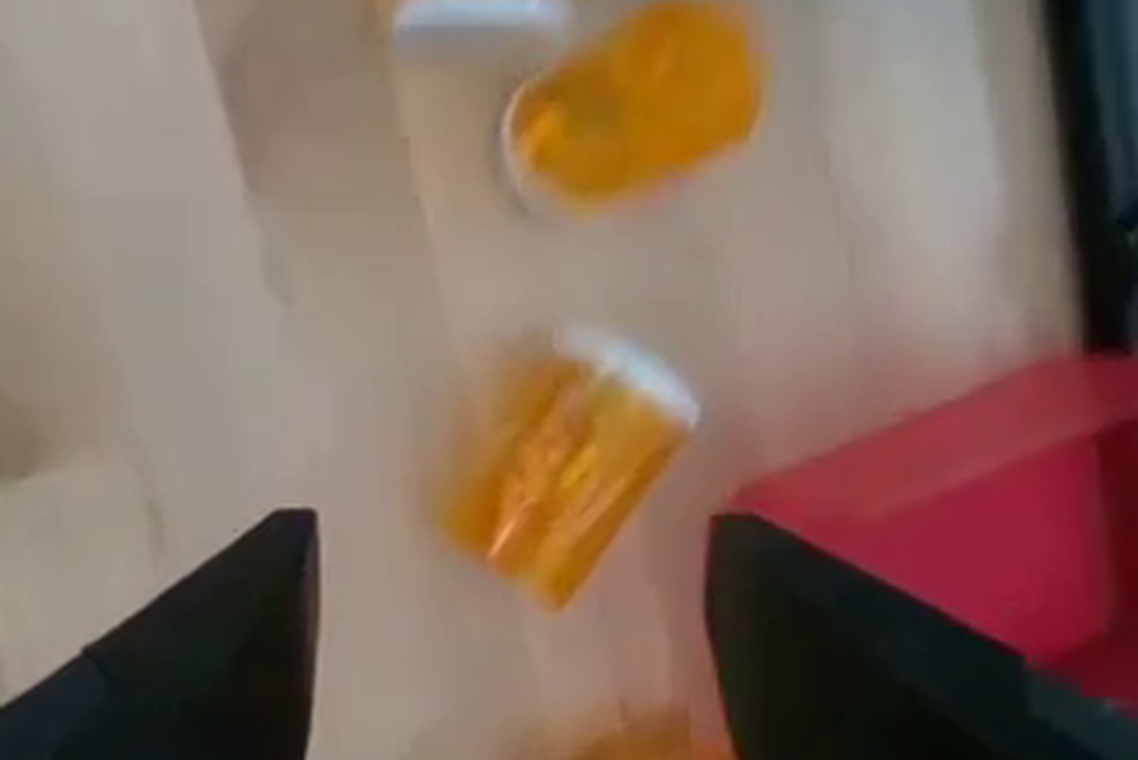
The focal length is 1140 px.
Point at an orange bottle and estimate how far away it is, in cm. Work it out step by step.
Pixel: (639, 110)
Endpoints: (596, 44), (670, 175)
Size in the image = √((670 - 596)² + (175 - 44)²) = 150 px
Physical size ≈ 3.8 cm
Distance from the camera = focal length × physical size / size in the image = 1140 × 3.8 / 150 = 28.9 cm
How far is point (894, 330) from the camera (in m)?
0.386
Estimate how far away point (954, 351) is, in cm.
39.6
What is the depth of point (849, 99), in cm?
37.0
